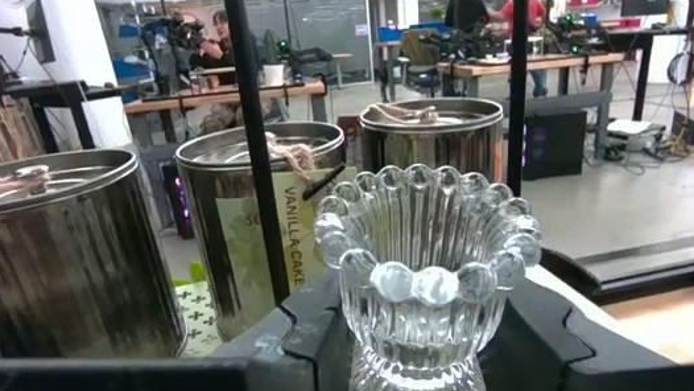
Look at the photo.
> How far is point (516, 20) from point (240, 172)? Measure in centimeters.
11.7
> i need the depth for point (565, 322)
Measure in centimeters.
6.6
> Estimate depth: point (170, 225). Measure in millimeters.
2792
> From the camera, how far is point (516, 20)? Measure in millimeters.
149
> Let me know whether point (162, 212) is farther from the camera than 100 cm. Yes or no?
yes
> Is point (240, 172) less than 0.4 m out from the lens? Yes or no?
yes
